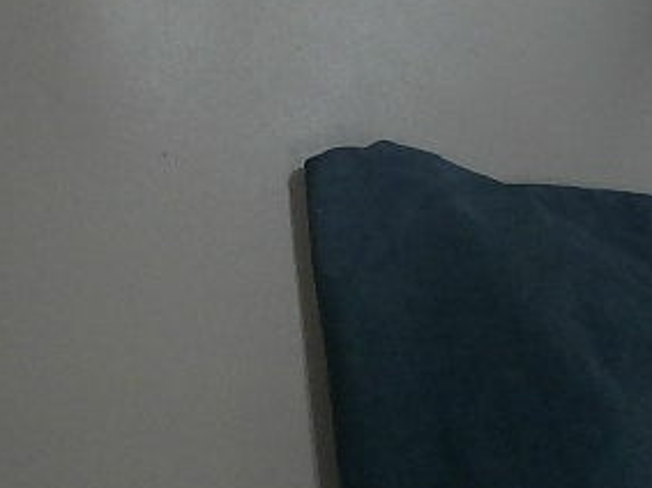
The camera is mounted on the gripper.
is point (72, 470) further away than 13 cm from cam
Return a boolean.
true
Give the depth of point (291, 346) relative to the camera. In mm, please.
approximately 349 mm
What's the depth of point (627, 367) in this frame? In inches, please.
approximately 15.5 in
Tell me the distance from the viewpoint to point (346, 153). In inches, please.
approximately 14.7 in
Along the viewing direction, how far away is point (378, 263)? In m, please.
approximately 0.364 m
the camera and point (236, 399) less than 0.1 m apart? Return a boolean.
false
